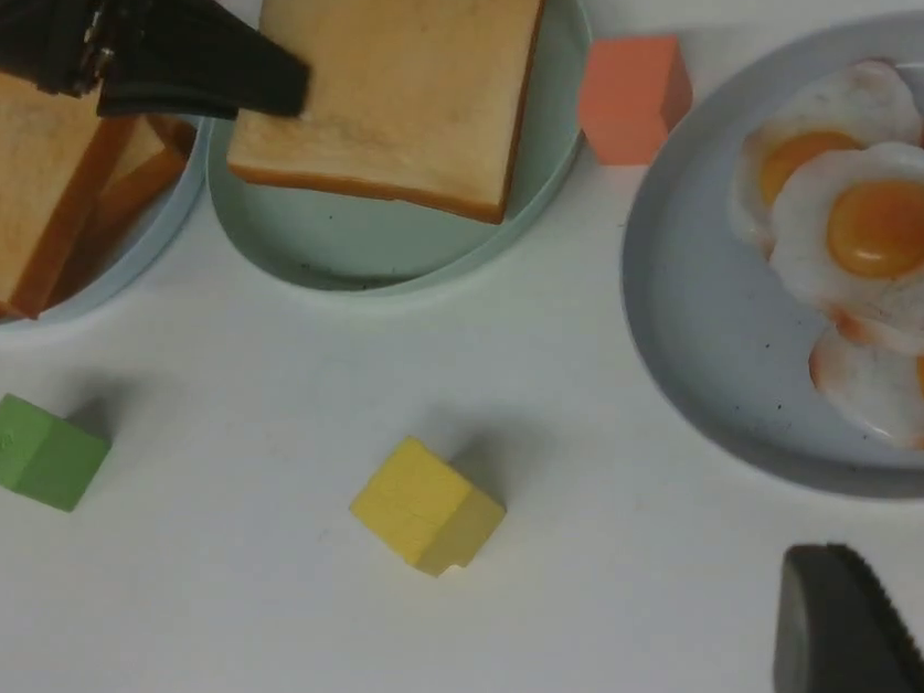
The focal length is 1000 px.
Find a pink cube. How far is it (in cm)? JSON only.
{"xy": [634, 97], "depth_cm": 38.4}
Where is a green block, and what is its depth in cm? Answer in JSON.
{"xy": [35, 452], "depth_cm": 41.7}
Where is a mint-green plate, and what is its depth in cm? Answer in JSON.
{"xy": [335, 243], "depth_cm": 44.9}
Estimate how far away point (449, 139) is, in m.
0.392
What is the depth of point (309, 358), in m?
0.433
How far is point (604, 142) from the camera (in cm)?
40.2
